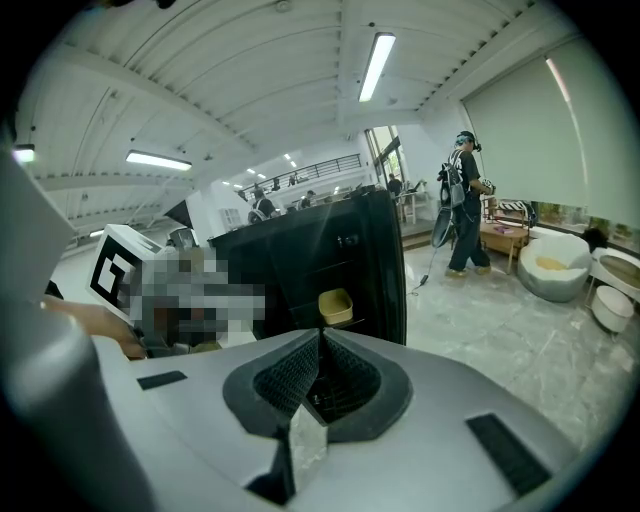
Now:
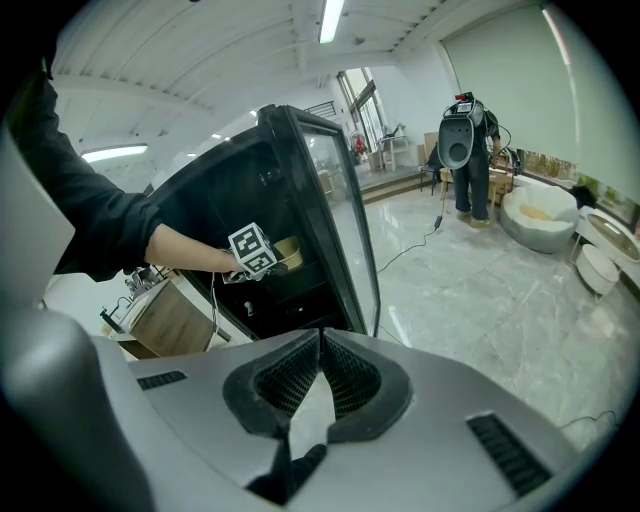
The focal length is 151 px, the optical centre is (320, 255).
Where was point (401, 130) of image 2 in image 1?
[422, 186]
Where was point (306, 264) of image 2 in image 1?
[354, 321]
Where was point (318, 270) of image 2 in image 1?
[366, 327]
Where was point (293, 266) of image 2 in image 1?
[339, 321]
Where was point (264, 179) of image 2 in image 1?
[341, 242]
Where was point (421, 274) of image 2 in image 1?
[444, 330]
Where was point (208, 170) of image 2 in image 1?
[300, 226]
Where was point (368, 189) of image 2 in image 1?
hidden
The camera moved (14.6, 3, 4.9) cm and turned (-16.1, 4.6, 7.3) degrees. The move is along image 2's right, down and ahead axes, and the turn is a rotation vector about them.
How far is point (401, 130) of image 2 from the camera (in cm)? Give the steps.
In image 1: (422, 186)
Lens distortion: too large to triangulate
Estimated depth: about 254.3 cm
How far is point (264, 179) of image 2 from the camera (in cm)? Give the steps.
In image 1: (341, 242)
Lens distortion: too large to triangulate
Estimated depth: about 33.4 cm
